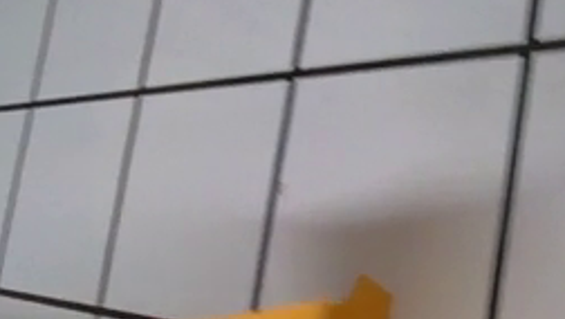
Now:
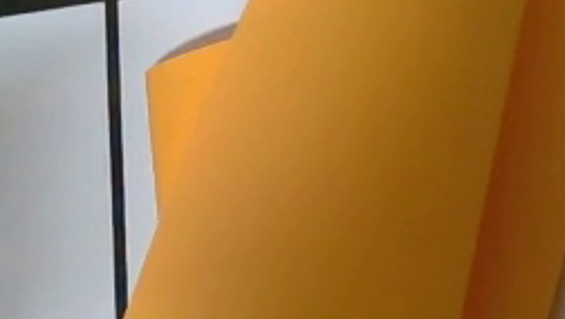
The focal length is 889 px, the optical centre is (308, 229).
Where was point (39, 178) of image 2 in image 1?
out of view
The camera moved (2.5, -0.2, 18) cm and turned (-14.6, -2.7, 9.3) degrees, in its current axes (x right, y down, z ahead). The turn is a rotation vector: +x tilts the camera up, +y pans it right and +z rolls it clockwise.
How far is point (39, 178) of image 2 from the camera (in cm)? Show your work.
Same point in image 1: out of view, so can't triangulate
Depth by eye ~ 16.7 cm
